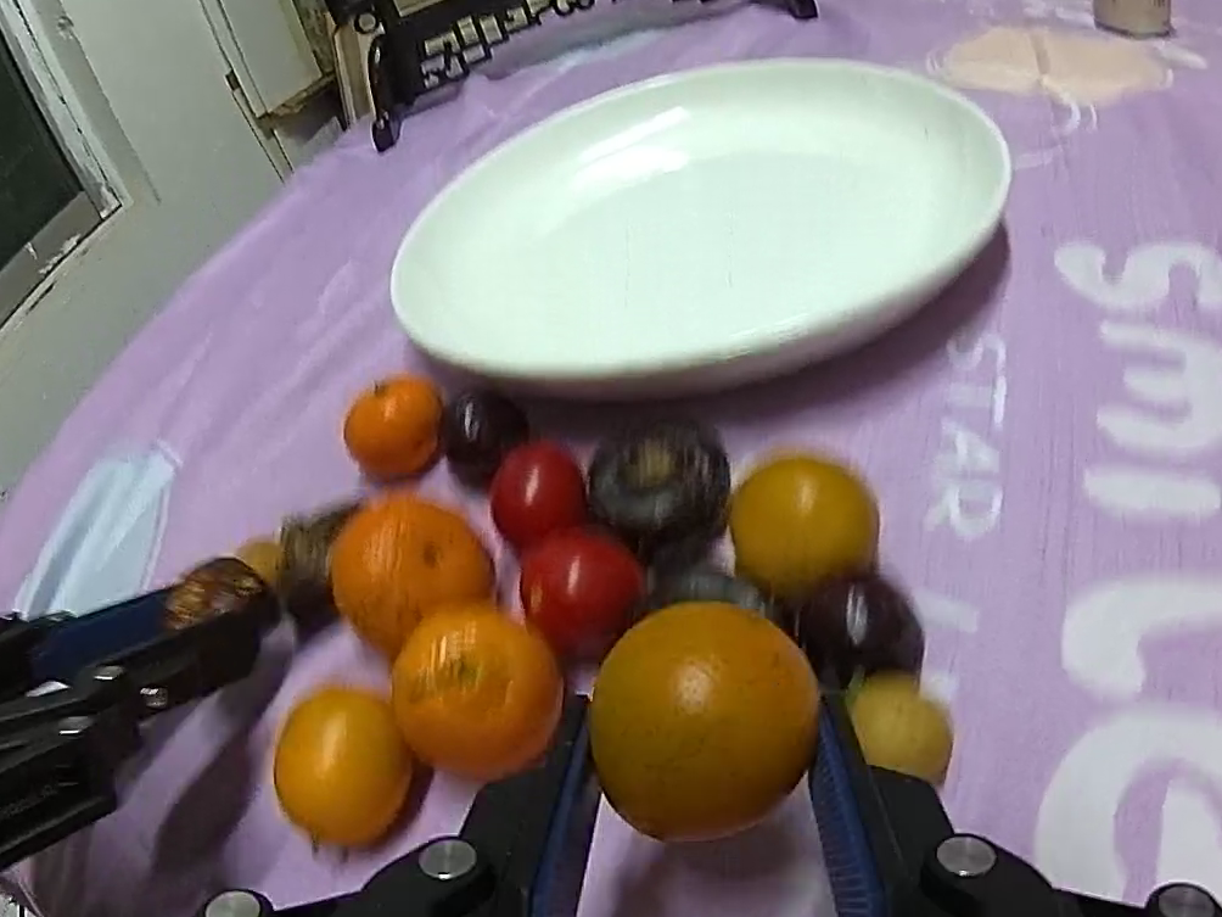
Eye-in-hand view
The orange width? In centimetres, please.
3.2 centimetres.

